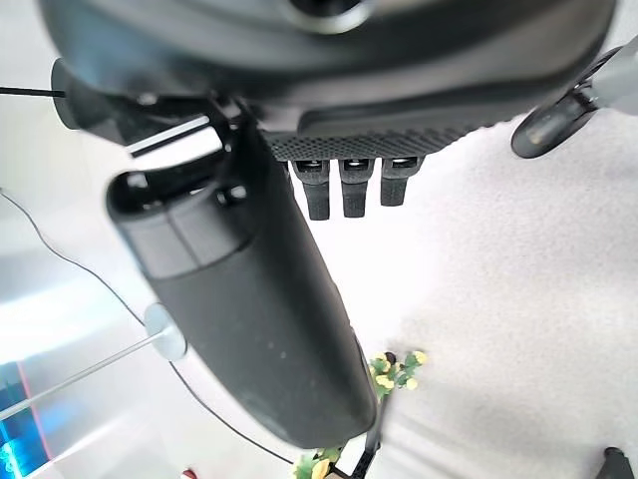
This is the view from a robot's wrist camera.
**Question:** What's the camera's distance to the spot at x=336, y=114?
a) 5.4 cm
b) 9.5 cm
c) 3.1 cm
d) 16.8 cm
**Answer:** a

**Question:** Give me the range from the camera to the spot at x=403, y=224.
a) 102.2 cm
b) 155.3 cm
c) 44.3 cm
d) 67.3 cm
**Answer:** d

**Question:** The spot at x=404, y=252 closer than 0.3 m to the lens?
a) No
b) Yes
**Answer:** a

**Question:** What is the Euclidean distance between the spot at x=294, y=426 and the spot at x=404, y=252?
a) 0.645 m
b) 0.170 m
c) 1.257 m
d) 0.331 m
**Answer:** a

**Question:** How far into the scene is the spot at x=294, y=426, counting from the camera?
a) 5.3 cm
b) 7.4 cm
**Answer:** b

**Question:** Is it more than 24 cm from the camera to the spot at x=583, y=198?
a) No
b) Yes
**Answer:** b

